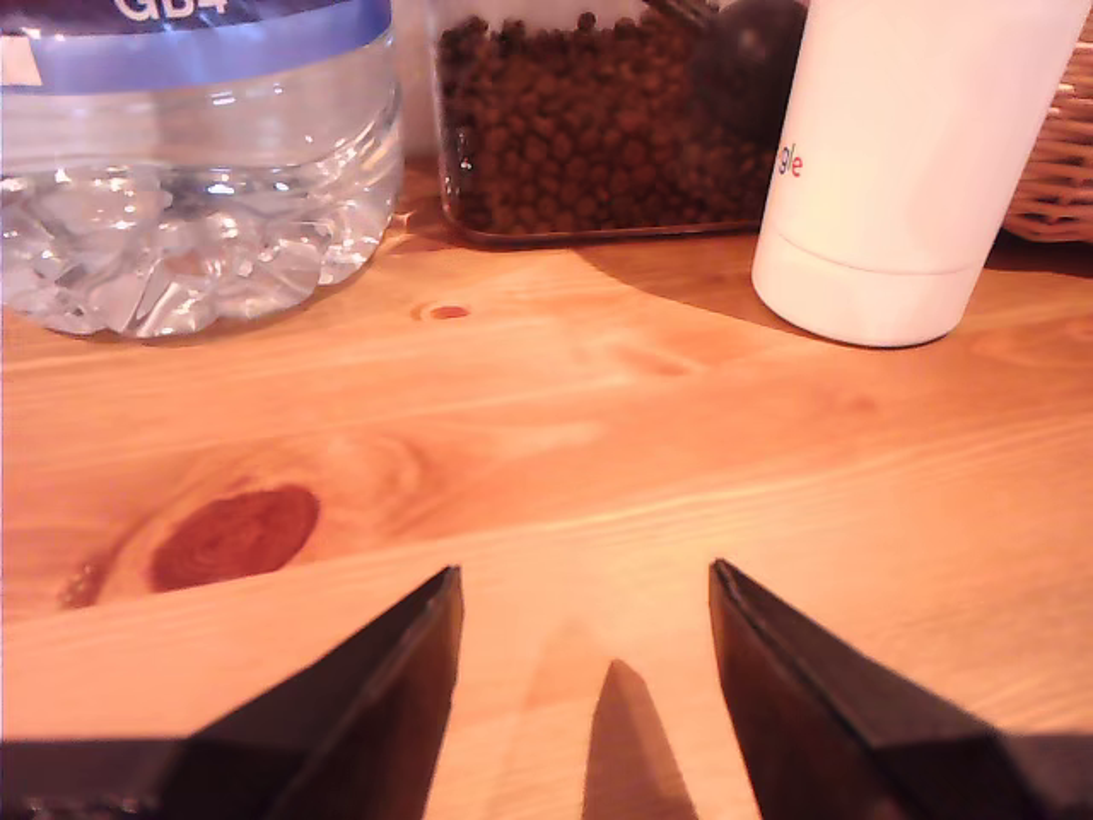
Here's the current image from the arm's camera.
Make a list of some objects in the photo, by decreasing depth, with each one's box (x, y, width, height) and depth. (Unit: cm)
wicker basket: [1004, 10, 89, 233]; 26.8 cm
clear container: [430, 0, 376, 244]; 26.0 cm
white cup: [753, 0, 338, 347]; 20.1 cm
clear plastic water bottle: [0, 0, 403, 337]; 20.0 cm

